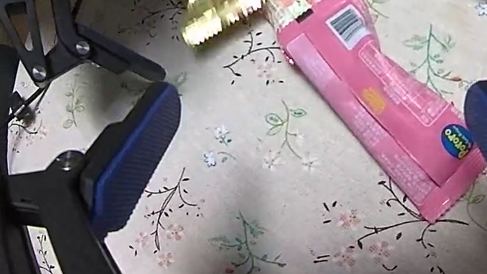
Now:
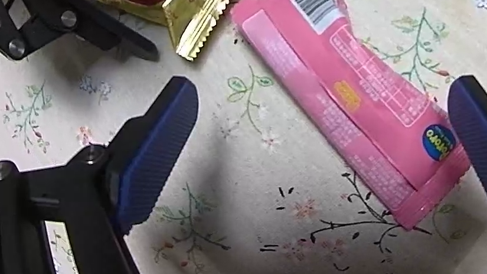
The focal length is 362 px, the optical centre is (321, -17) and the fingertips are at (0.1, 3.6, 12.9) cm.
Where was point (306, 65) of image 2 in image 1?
[339, 77]
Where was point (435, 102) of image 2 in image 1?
[452, 105]
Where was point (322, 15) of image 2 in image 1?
[352, 33]
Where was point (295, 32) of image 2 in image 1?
[330, 49]
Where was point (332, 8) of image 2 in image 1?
[360, 27]
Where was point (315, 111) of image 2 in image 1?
[348, 116]
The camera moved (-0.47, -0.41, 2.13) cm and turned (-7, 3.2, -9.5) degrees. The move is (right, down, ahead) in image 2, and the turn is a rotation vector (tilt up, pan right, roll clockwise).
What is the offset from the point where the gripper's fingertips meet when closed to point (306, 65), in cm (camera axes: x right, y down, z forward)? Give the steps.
In image 1: (339, 77)
Lens distortion: too large to triangulate
Depth ≈ 14.0 cm
Right of the camera = (x − centre x) × depth ÷ focal length = (306 − 321) × 14.0 ÷ 362 = -0.6 cm
Down from the camera = (y − centre y) × depth ÷ focal length = (65 − (-17)) × 14.0 ÷ 362 = 3.2 cm
From the fingertips = (right, down, depth) − fingertips = (-0.6, 3.2, 14.0) − (0.1, 3.6, 12.9) = (-0.7, -0.4, 1.1) cm
Would the fingertips close on that exact spot? maybe
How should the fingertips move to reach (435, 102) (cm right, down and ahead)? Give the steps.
In image 1: (452, 105)
Lens distortion: too large to triangulate
Depth ≈ 14.6 cm
Right of the camera ≈ 5.0 cm
Down from the camera ≈ 5.1 cm
From the fingertips = (right, down, depth) − fingertips = (5.0, 5.1, 14.6) − (0.1, 3.6, 12.9) = (4.9, 1.5, 1.7) cm
Would the fingertips close on that exact spot? no
